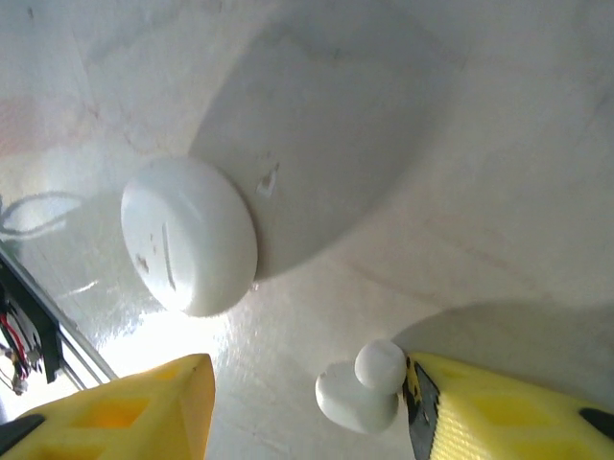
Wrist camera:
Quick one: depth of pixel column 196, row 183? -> 4 in
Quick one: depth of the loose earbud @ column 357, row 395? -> 3 in
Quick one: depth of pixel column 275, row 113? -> 4 in
